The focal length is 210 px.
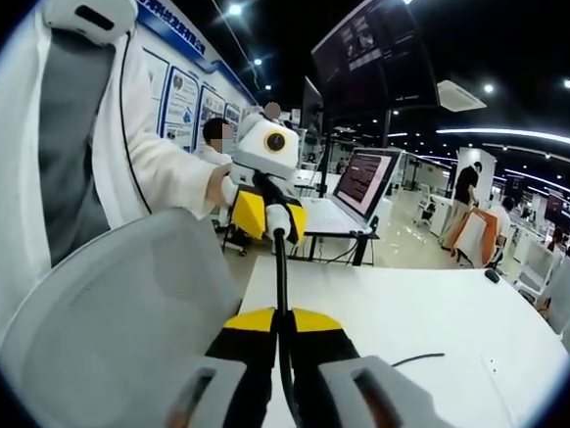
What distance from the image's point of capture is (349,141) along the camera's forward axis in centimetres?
414.7

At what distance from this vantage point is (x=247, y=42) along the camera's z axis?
2295 millimetres

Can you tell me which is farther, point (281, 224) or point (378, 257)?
point (378, 257)

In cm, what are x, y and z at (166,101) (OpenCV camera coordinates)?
(-121.9, -116.2, 162.9)

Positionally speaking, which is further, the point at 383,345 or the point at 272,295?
the point at 272,295

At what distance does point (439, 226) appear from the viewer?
3015 mm

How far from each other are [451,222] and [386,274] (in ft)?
10.296

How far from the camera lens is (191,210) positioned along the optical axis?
0.321 m

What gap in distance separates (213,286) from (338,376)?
360mm

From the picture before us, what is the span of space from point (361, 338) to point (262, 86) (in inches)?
188.33

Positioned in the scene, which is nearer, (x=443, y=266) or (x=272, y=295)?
(x=272, y=295)

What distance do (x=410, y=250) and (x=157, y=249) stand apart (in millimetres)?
3056

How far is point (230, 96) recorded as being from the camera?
310.0 cm

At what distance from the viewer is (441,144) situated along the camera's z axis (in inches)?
162.84

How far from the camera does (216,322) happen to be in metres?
0.334

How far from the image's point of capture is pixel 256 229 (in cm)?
15.1

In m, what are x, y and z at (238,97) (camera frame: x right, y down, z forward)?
(-0.895, -2.249, 3.455)

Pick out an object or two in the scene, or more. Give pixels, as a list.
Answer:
- cable (279, 274)
